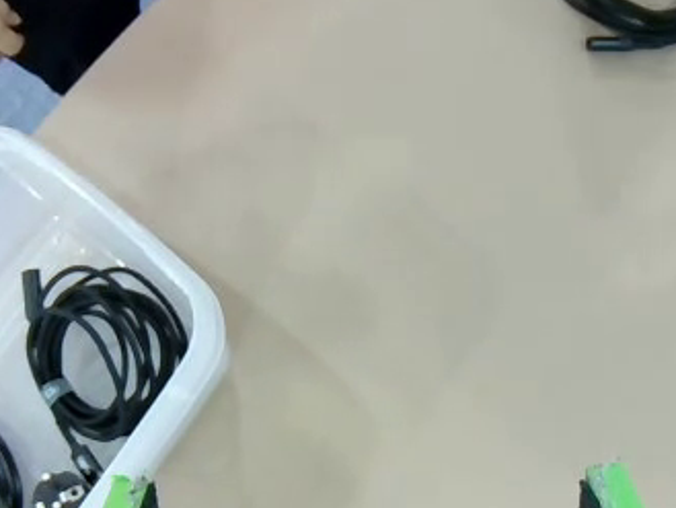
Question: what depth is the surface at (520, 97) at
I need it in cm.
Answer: 49.1 cm.

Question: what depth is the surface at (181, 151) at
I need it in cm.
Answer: 51.3 cm.

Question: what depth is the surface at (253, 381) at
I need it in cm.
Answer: 46.5 cm.

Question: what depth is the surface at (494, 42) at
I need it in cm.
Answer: 50.4 cm.

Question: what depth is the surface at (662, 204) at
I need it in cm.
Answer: 46.1 cm.

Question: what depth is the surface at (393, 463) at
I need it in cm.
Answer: 44.2 cm.

